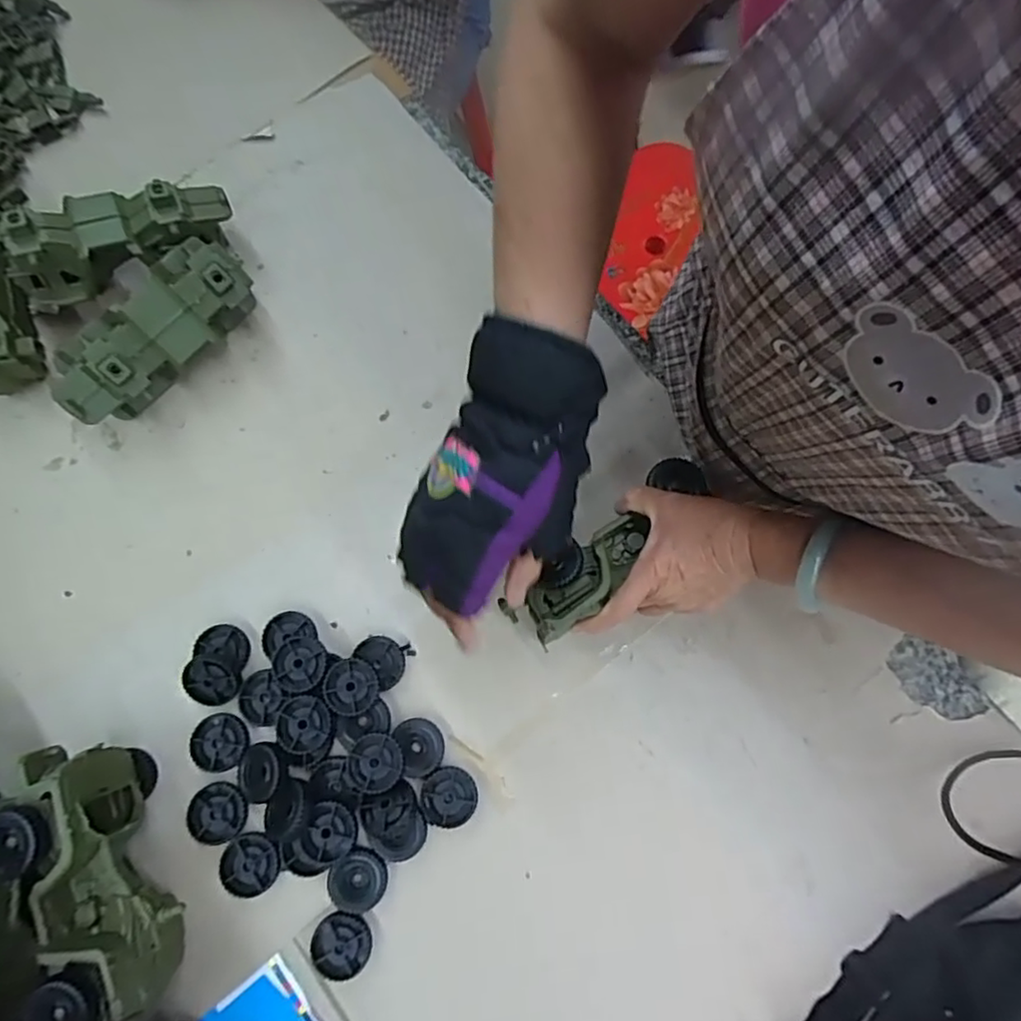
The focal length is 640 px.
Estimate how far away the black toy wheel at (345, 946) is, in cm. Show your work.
Opposite edges: (341, 910), (341, 982)
Real size: about 5.4 cm
Size in pixels = 982 - 910 = 72 px
Distance = focal length * real size / size in pixels = 640 * 5.4 / 72 = 48.0 cm
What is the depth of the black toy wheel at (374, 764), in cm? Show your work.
Opposite edges: (373, 733), (373, 796)
Real size: about 4.9 cm
Size in pixels = 796 - 733 = 63 px
Distance = focal length * real size / size in pixels = 640 * 4.9 / 63 = 49.8 cm
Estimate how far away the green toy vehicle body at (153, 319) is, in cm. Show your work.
Opposite edges: (65, 410), (234, 258)
Real size: about 20.2 cm
Size in pixels = sqrt((234 - 65)^2 + (410 - 258)^2) = 227 px
Distance = focal length * real size / size in pixels = 640 * 20.2 / 227 = 57.0 cm
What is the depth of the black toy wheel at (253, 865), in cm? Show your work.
Opposite edges: (249, 832), (249, 898)
Real size: about 5.1 cm
Size in pixels = 898 - 832 = 66 px
Distance = focal length * real size / size in pixels = 640 * 5.1 / 66 = 49.5 cm
